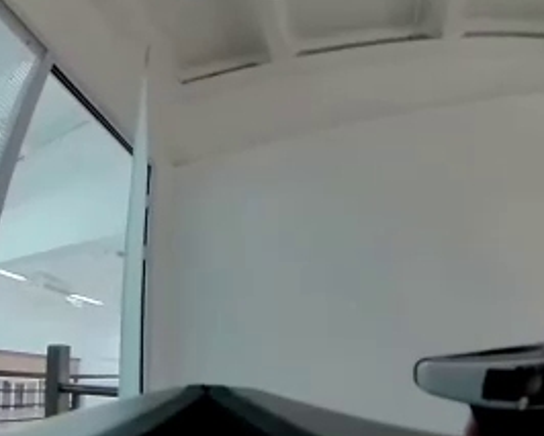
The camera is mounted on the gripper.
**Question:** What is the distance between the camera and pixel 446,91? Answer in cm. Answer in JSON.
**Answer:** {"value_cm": 212.7}

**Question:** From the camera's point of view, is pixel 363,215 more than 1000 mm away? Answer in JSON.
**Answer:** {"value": true}

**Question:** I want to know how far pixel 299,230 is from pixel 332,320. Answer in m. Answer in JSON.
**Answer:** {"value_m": 0.524}

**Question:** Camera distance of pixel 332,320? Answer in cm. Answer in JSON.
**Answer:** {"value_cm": 152.2}

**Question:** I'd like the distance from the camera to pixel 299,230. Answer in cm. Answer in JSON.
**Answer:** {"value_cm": 175.3}

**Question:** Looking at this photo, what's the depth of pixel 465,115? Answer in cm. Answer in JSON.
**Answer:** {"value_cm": 191.9}

